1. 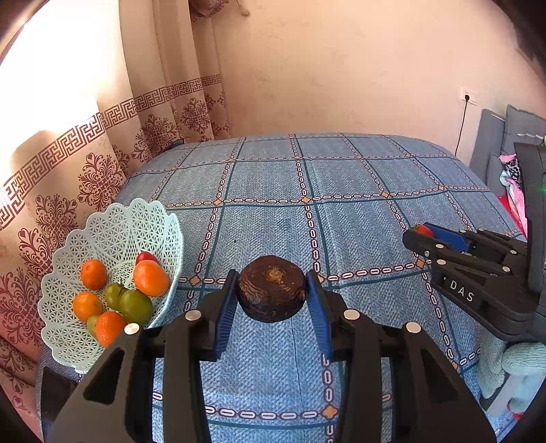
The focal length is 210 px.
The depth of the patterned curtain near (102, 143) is 11.8 inches.
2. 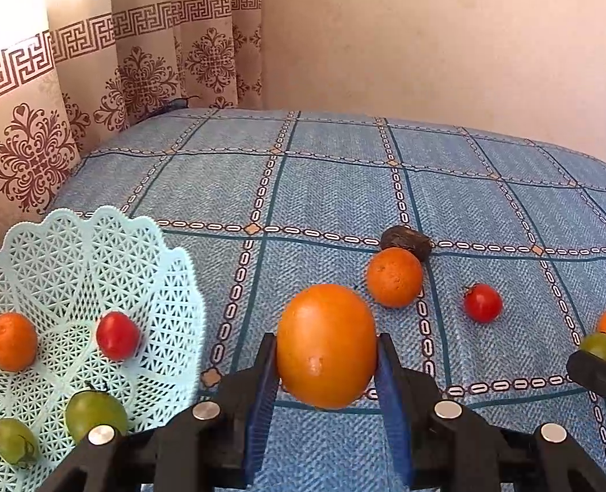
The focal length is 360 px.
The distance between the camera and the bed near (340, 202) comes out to 12.2 inches.
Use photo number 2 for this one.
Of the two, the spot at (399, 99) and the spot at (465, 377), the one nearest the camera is the spot at (465, 377).
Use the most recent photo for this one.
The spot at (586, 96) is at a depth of 32.7 inches.
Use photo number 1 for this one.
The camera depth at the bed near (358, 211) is 10.4 inches.
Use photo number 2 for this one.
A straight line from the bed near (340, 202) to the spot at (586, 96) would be 45.5 inches long.
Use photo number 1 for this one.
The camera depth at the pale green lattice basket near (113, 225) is 8.9 inches.
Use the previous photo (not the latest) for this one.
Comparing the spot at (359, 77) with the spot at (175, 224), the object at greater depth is the spot at (359, 77).
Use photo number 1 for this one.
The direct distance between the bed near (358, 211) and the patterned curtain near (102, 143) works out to 18.9 inches.
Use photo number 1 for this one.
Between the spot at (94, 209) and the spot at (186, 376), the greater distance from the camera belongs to the spot at (94, 209).
